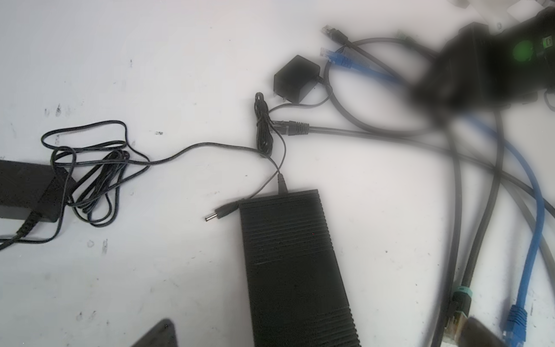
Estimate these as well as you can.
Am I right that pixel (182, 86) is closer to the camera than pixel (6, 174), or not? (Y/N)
N
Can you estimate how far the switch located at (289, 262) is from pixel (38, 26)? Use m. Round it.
0.40 meters
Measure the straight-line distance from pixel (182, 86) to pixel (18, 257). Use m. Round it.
0.20 meters
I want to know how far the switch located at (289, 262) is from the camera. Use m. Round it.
0.21 meters
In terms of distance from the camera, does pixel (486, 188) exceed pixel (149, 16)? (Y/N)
N
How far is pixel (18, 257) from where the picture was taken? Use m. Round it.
0.23 meters
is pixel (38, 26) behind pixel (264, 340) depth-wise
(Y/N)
Y
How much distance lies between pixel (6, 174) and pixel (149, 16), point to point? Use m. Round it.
0.27 meters
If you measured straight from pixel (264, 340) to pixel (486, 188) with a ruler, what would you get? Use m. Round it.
0.27 meters
